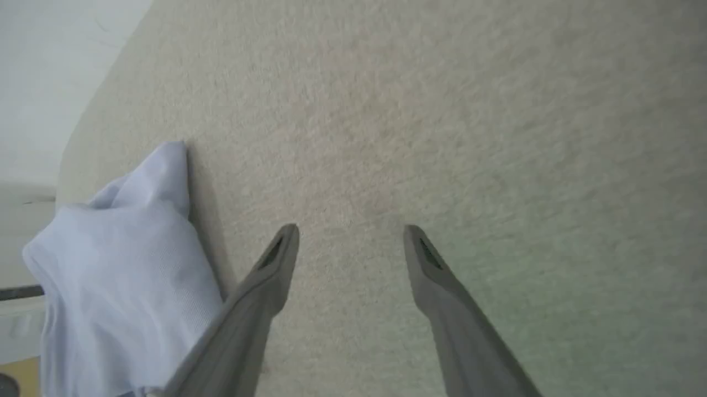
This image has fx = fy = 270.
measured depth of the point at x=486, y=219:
0.10 m.
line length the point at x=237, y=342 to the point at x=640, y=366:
0.12 m.
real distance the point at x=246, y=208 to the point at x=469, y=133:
0.13 m.
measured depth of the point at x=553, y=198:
0.09 m.
